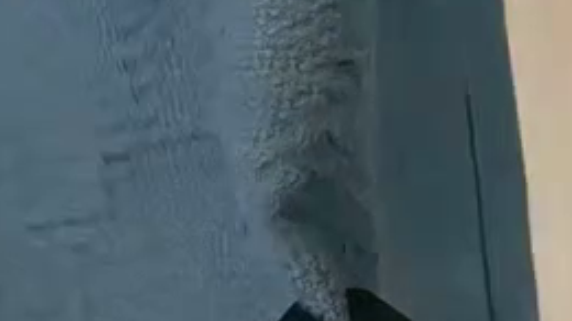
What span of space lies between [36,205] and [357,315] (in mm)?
111

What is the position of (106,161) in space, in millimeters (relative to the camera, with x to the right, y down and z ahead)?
(-44, 0, 175)

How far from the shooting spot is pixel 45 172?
177 mm

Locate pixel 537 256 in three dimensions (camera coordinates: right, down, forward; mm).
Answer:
(76, 29, 216)

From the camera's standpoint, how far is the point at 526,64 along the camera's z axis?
21.8 centimetres

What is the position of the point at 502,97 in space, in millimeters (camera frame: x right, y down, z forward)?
(64, -18, 213)

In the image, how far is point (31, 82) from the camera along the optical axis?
178mm

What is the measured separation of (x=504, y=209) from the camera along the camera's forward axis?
0.21 metres

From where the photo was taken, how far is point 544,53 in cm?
21.9

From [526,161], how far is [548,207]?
1.6 centimetres

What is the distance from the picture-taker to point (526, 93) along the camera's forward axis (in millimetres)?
218

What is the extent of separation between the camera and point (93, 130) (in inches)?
6.94

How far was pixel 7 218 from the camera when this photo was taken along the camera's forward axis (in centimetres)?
17.8

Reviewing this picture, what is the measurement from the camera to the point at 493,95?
212mm
